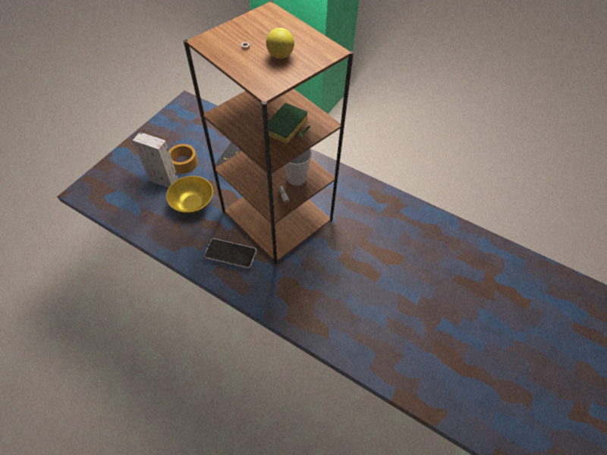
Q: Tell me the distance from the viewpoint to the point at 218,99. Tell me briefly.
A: Approximately 2.78 metres.
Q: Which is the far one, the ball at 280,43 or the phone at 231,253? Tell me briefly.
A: The phone.
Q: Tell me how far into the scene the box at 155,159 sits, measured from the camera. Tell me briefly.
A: I'd estimate 1.37 metres.
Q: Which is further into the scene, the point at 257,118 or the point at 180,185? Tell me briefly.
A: The point at 180,185 is the farther one.
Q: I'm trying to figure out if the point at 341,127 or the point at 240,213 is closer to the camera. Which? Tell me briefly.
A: The point at 341,127, it seems.
